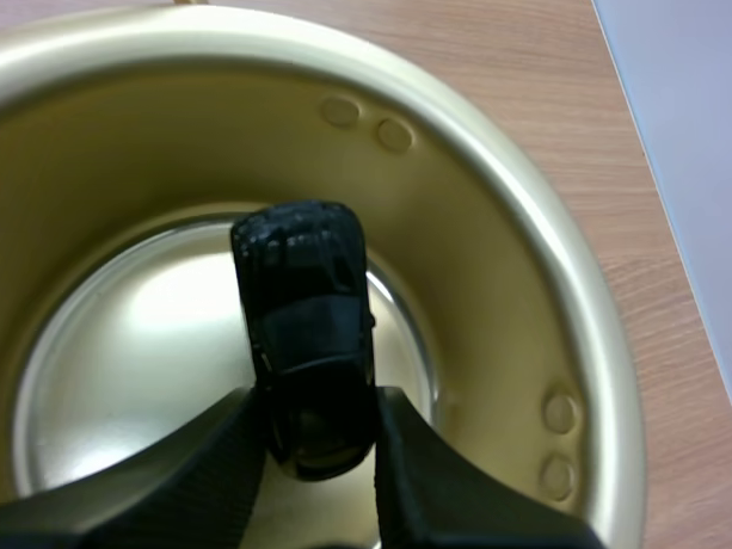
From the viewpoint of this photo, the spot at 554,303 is 10.6 cm away.
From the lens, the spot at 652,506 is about 17.4 cm away.
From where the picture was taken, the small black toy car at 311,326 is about 9.7 cm away.
